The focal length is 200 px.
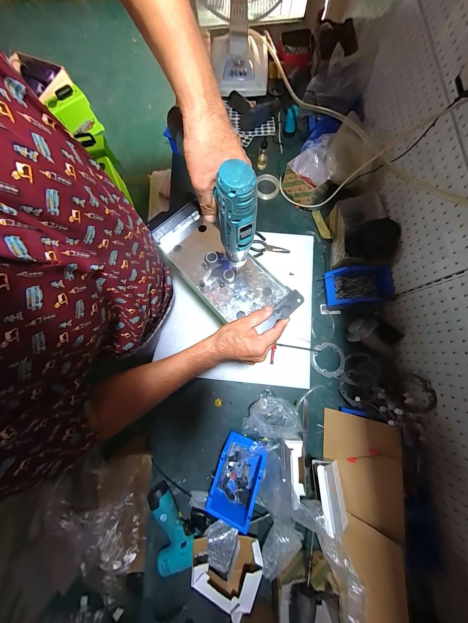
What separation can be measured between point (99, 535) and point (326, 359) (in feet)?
3.95

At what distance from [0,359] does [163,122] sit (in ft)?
7.55

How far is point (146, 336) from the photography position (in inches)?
20.04

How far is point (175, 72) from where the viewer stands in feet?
0.62

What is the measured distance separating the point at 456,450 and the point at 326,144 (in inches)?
34.39

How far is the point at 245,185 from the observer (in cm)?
21.4

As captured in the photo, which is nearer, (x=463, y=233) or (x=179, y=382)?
(x=179, y=382)

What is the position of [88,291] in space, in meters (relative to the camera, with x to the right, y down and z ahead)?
(-0.164, -0.022, 0.226)

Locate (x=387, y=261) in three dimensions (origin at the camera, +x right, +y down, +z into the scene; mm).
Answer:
(468, -152, 614)

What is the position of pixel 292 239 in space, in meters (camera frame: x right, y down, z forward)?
(0.214, -0.261, 0.730)

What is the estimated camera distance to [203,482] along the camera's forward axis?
58.1 cm

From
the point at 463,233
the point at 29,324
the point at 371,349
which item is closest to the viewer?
the point at 29,324

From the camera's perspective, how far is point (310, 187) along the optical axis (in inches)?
26.42

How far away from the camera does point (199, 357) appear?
0.34m

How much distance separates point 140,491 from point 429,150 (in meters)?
1.76

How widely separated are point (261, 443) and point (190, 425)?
0.759 feet

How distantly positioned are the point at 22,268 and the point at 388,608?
0.85 meters

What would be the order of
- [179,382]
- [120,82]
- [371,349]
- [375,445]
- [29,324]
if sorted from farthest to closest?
[120,82] → [371,349] → [375,445] → [179,382] → [29,324]

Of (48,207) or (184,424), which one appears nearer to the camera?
(48,207)

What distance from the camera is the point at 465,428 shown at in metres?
0.43

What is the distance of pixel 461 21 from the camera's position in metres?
0.44

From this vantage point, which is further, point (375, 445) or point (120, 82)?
point (120, 82)

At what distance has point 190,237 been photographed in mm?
476
